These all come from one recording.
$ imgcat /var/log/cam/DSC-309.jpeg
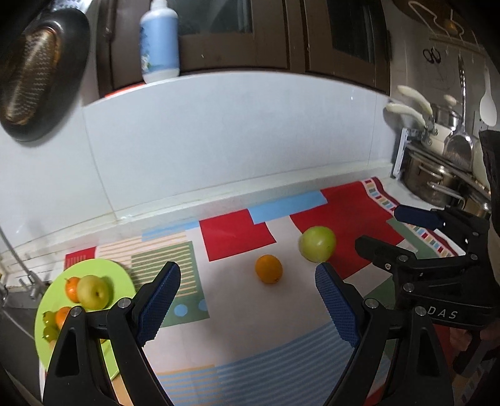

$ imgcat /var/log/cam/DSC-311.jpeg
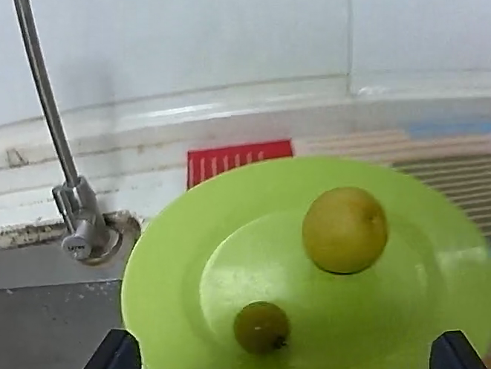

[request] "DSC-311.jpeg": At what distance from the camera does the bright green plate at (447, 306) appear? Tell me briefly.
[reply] The camera is 0.240 m from the bright green plate at (447, 306).
